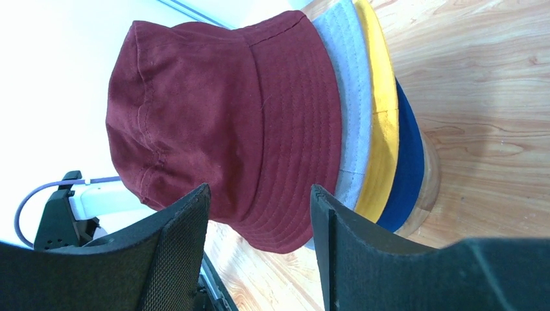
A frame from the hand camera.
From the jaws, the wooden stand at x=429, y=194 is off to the right as seen in the photo.
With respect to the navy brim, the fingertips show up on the left side of the frame.
